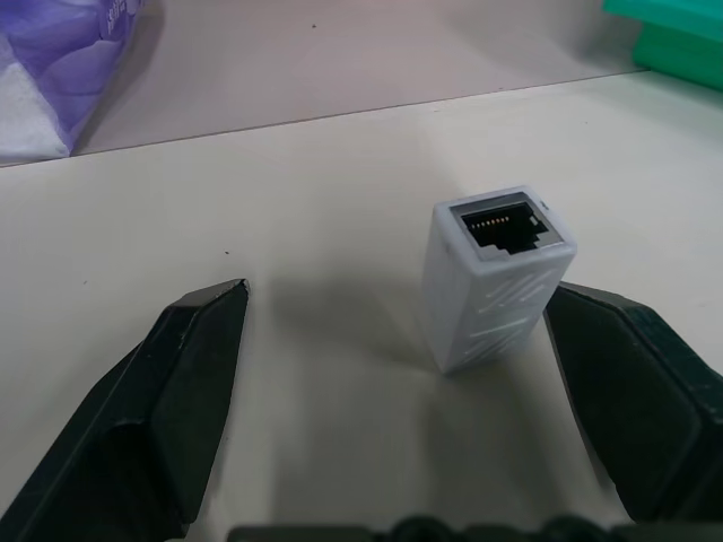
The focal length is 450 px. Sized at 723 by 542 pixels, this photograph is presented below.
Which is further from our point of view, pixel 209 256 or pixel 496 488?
pixel 209 256

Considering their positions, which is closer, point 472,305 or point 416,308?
point 472,305

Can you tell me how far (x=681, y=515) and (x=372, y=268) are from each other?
75 millimetres

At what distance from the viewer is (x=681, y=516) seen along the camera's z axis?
0.062m

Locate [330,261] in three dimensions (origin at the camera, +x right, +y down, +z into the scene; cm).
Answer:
(-0.8, -0.2, 11.4)

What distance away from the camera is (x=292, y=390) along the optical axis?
93mm

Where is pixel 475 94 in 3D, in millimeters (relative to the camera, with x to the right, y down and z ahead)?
(42, -67, 167)

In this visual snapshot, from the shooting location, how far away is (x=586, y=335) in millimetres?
81

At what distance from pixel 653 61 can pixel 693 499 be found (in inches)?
6.91

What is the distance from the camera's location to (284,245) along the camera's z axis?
118 millimetres

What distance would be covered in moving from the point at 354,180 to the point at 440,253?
0.059m

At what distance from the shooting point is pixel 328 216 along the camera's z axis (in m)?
0.124

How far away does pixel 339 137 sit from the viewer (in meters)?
0.148

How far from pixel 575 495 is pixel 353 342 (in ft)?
0.172

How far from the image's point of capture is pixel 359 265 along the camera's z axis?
0.113m

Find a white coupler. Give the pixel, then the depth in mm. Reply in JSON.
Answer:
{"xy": [496, 278], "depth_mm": 75}

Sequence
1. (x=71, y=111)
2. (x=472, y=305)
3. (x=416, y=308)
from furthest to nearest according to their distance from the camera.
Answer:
(x=71, y=111), (x=416, y=308), (x=472, y=305)

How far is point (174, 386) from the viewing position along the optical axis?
0.063m
